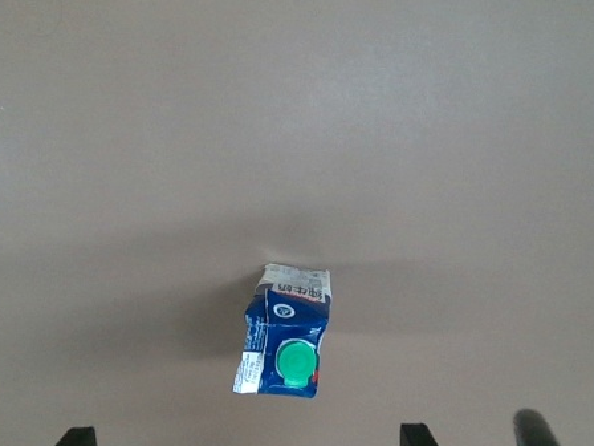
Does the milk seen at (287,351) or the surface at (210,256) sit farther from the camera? The surface at (210,256)
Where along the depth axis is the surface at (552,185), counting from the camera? Roughly 58.5 cm
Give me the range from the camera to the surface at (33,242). Roughly 60.0 cm
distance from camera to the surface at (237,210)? Roughly 59.3 cm
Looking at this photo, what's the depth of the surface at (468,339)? Roughly 61.1 cm
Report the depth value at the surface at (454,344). Roughly 61.1 cm
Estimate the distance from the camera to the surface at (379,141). Roughly 58.0 cm
